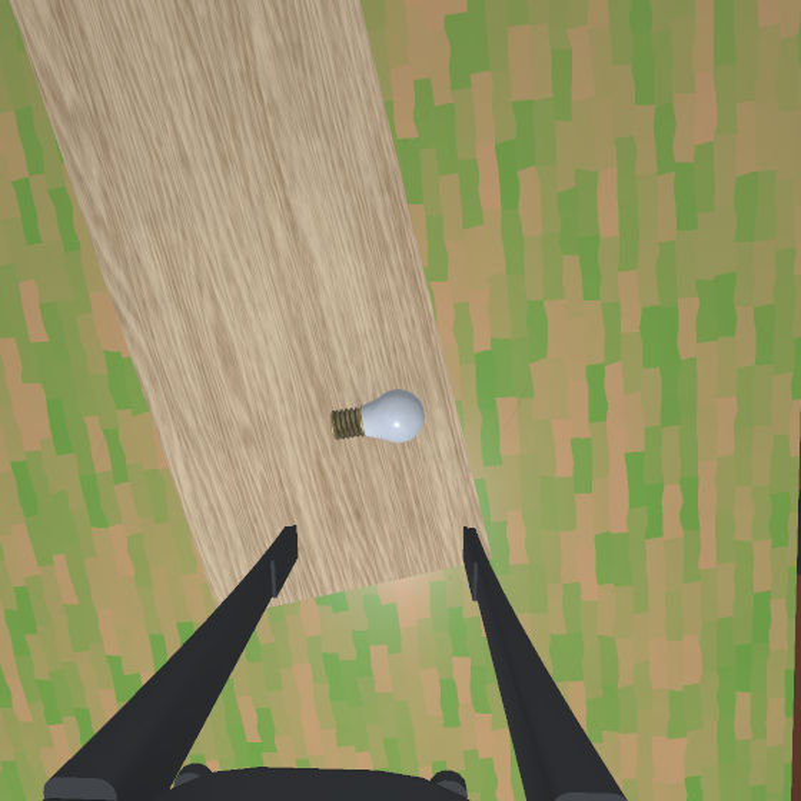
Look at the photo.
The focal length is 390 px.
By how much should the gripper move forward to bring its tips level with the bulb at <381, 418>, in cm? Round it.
16 cm
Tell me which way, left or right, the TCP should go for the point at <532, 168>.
Right
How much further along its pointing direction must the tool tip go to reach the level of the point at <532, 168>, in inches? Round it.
8 in
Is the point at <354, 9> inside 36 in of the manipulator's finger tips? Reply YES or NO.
YES
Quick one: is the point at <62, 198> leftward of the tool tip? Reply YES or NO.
YES
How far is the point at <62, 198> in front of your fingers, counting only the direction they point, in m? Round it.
0.21 m
